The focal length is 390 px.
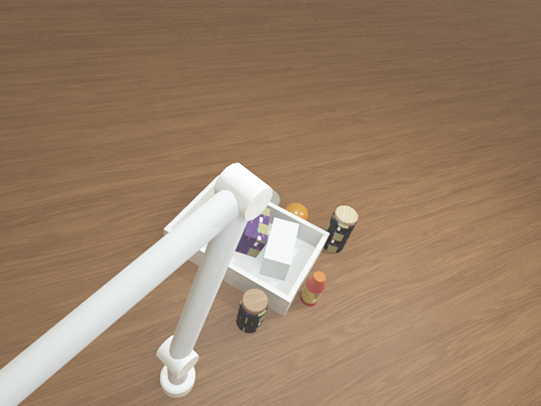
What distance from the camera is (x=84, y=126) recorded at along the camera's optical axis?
4.430ft

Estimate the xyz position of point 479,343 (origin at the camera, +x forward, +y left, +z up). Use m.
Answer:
(1.045, -0.563, -0.377)

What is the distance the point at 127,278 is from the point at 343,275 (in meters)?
0.76

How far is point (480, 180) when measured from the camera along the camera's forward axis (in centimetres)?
153.7

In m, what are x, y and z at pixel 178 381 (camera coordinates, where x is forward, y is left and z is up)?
(0.798, 0.190, -0.367)

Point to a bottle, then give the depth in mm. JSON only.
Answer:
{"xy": [313, 289], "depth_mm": 974}

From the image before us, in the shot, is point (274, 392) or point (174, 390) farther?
point (274, 392)

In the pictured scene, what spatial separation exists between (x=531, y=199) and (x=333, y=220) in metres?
0.94

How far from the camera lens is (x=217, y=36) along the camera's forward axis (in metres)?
1.96

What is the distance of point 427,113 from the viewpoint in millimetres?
1816

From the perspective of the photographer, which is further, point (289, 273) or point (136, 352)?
point (289, 273)

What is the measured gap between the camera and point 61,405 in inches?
30.86

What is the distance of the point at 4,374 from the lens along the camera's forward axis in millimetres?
427

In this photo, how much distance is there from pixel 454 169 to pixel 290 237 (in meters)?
0.87

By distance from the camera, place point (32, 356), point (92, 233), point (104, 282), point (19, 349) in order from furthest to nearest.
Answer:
point (92, 233) → point (104, 282) → point (19, 349) → point (32, 356)

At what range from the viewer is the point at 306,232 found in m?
1.14

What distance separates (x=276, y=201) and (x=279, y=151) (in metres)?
0.29

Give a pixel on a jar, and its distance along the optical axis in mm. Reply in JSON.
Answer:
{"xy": [340, 228], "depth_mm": 1076}

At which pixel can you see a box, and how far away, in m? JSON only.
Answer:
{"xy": [279, 250], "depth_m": 1.032}

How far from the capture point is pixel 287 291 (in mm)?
1045
